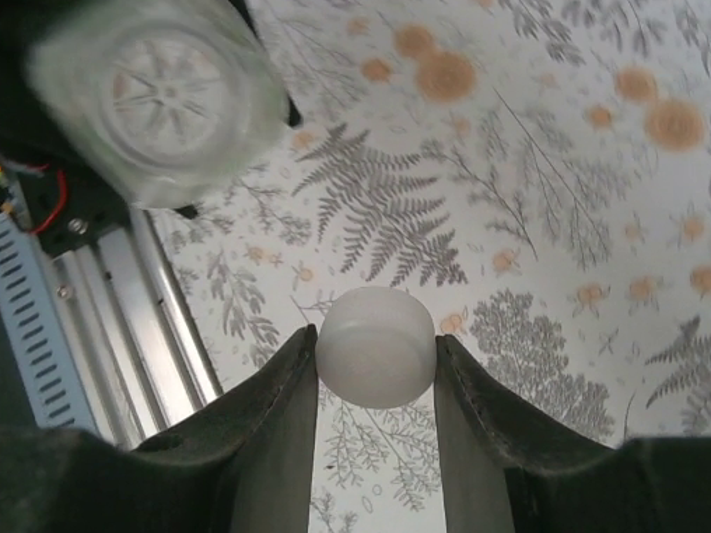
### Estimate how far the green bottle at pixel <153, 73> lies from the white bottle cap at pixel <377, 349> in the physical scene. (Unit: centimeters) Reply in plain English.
Best guess: 10.5 cm.

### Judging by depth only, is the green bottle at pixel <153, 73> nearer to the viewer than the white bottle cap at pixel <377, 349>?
no

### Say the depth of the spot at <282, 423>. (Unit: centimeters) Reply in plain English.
Somewhere near 9.1 cm.

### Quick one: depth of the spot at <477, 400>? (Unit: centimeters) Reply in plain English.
I'd estimate 9.4 cm.

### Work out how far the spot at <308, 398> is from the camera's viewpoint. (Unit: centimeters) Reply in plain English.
I'd estimate 12.3 cm.

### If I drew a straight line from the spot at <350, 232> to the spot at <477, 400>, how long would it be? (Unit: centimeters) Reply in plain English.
Estimated: 31.8 cm.

